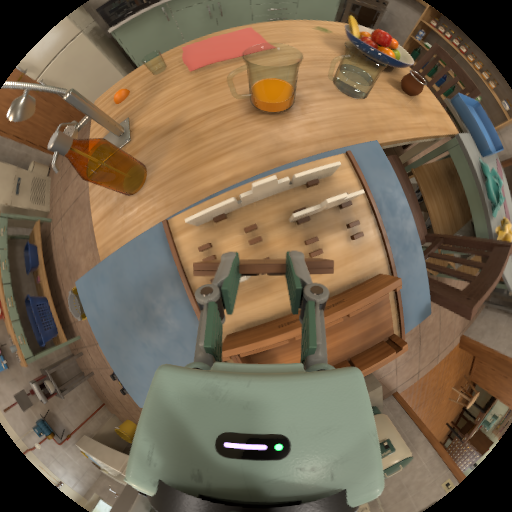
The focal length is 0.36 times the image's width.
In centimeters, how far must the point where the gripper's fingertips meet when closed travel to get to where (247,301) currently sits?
18.9

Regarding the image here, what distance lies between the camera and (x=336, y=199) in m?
0.224

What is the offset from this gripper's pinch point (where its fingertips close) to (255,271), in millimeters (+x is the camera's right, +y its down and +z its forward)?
(-5, -3, -2)

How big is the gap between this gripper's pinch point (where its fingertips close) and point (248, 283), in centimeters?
17.9

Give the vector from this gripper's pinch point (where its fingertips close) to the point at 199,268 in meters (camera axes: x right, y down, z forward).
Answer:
(-0.056, -0.003, 0.025)

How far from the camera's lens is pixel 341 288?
30.0cm

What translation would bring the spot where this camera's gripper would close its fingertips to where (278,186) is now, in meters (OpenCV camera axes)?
(0.029, -0.119, 0.129)

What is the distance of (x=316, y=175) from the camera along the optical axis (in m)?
0.268

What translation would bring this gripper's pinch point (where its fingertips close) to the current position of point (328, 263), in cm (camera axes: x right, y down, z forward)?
(5.9, -0.7, 1.8)

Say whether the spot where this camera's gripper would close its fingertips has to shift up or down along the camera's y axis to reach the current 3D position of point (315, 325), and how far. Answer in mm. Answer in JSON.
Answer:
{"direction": "down", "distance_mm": 19}

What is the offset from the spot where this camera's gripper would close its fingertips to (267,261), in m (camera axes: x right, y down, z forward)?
(0.005, -0.009, 0.025)

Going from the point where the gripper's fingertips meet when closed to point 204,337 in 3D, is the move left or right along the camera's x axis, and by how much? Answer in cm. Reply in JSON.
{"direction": "left", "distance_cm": 2.8}

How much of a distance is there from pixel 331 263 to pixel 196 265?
0.121 metres

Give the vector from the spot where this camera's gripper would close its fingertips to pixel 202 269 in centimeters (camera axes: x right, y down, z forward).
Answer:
(-5.3, -0.2, 2.5)

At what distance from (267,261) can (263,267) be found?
0.093 feet

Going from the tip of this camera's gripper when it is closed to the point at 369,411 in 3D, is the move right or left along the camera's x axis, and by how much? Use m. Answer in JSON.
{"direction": "right", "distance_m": 0.028}

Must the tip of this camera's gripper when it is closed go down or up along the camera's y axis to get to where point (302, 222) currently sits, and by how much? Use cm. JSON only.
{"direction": "up", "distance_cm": 6.8}

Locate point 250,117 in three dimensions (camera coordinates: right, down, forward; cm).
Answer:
(-1.3, -32.7, 34.9)

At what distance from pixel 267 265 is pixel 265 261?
2.9 cm

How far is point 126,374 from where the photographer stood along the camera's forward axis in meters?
0.356
